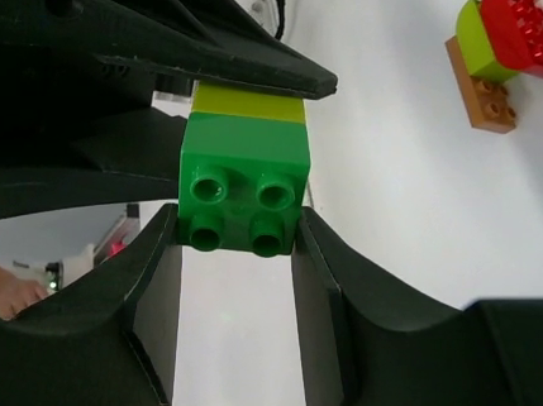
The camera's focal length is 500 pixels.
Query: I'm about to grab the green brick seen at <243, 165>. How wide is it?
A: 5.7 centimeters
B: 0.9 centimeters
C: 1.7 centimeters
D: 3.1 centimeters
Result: D
